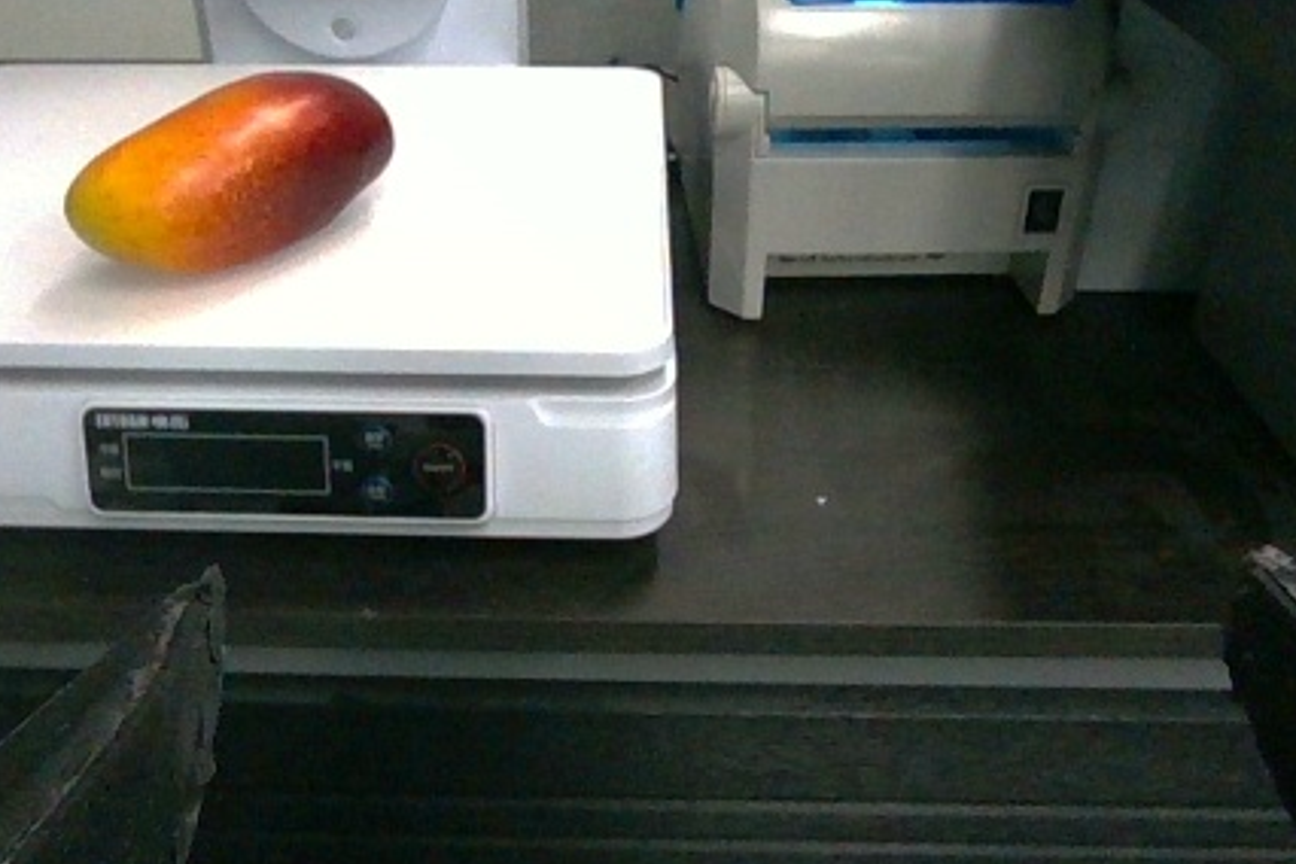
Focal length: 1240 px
> What is the distance between the camera and the white-and-blue printer @ (895, 47)?
20.1 in
> What is the distance between the camera and the mango @ (247, 168)?
16.0 in
> Test: the mango @ (247, 168) width greater than 1 in?
Yes
> I'm curious how long the mango @ (247, 168) is.
4.4 in
